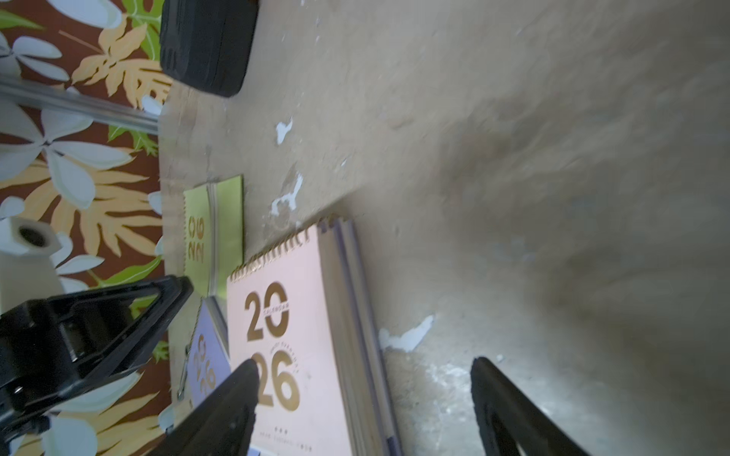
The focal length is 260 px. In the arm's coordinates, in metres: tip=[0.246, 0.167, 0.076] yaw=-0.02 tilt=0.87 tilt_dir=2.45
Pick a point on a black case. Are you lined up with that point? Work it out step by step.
Black case: pixel (206, 30)
Spot straight below the gripper: (447, 327)
Gap right in the picture ≈ -0.242 m
Gap up in the picture ≈ 0.254 m
Picture right, in the arm's axes = (cos(yaw), sin(yaw)) = (cos(-0.02), sin(-0.02)) = (1.000, -0.020)
Picture up, in the arm's axes = (-sin(yaw), cos(yaw)) = (0.020, 1.000)
Move = gap right × picture right + gap up × picture up = -0.242 × (1.000, -0.020) + 0.254 × (0.020, 1.000) = (-0.237, 0.259) m
Target = tip + move = (0.246, 0.167) + (-0.237, 0.259) = (0.009, 0.426) m
Distance to move = √((-0.237)² + 0.259²) = 0.351 m
Lined up (within 0.02 m)? 0.351 ≥ 0.02, so no
